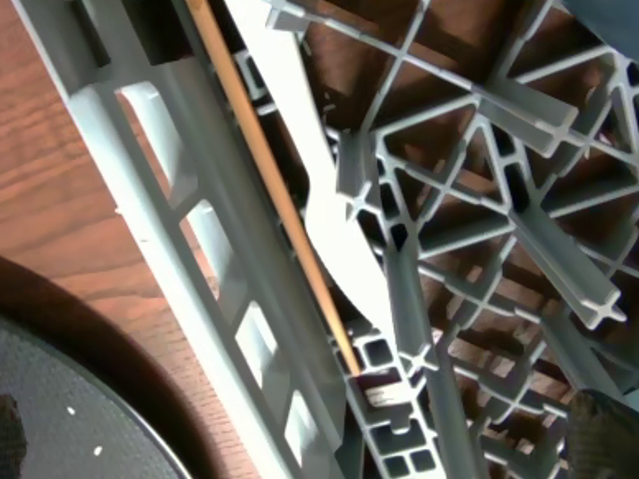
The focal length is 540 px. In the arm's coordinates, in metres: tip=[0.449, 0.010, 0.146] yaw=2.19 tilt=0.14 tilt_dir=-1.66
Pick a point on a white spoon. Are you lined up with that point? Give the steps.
White spoon: pixel (336, 232)
Where the gripper would land: (329, 226)
Gap right in the picture ~ 0.003 m
Gap up in the picture ~ -0.003 m
Picture right, in the arm's axes = (cos(yaw), sin(yaw)) = (cos(2.19), sin(2.19)) = (-0.580, 0.814)
Picture up, in the arm's axes = (-sin(yaw), cos(yaw)) = (-0.814, -0.580)
Move = gap right * picture right + gap up * picture up = 0.003 * (-0.580, 0.814) + (-0.003) * (-0.814, -0.580) = (0.001, 0.004) m
Goal = tip + move = (0.449, 0.010) + (0.001, 0.004) = (0.450, 0.014) m
Distance to move = sqrt(0.001**2 + 0.004**2) = 0.004 m
Lined up (within 0.02 m)? 0.004 < 0.02, so yes
